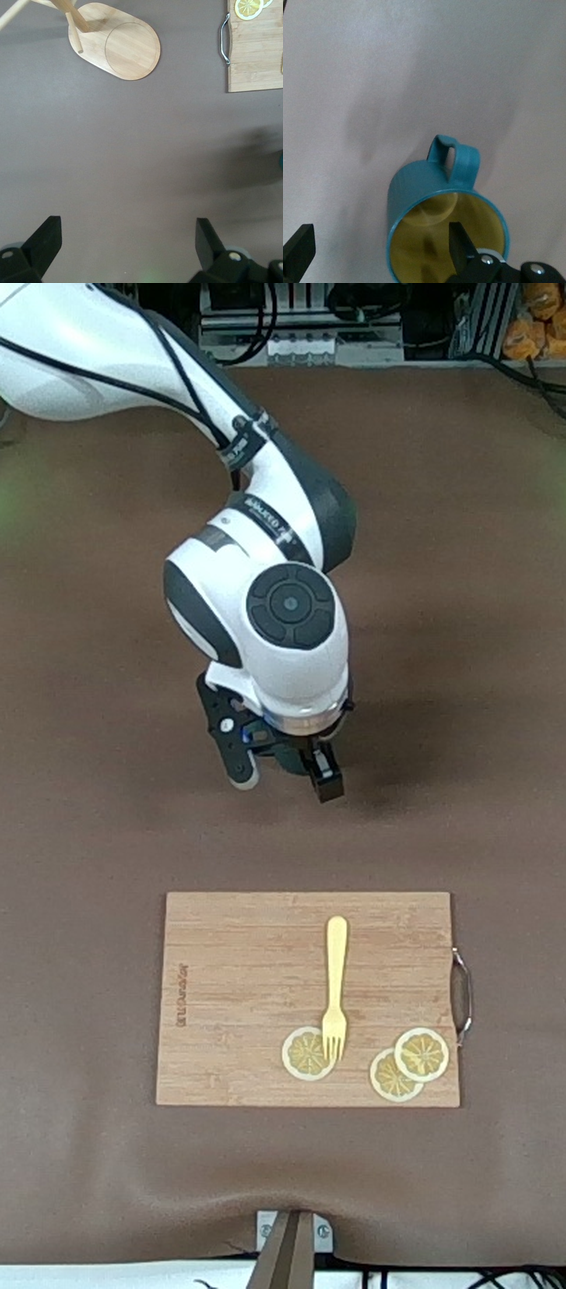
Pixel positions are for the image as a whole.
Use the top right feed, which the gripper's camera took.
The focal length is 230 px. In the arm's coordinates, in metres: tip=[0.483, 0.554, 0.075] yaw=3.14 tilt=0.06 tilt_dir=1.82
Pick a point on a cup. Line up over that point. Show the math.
Cup: at (443, 222)
Going straight down, the gripper lands at: (384, 199)
Error right in the picture ≈ 0.056 m
Error up in the picture ≈ -0.026 m
Picture right, in the arm's axes = (cos(yaw), sin(yaw)) = (cos(3.14), sin(3.14)) = (-1.000, 0.002)
Picture up, in the arm's axes = (-sin(yaw), cos(yaw)) = (-0.002, -1.000)
Move = error right * picture right + error up * picture up = 0.056 * (-1.000, 0.002) + (-0.026) * (-0.002, -1.000) = (-0.056, 0.026) m
Goal = tip + move = (0.483, 0.554) + (-0.056, 0.026) = (0.427, 0.580) m
Length of the move = sqrt((-0.056)^2 + 0.026^2) = 0.062 m
Already lined up (within 0.02 m)? 0.062 >= 0.02, so no
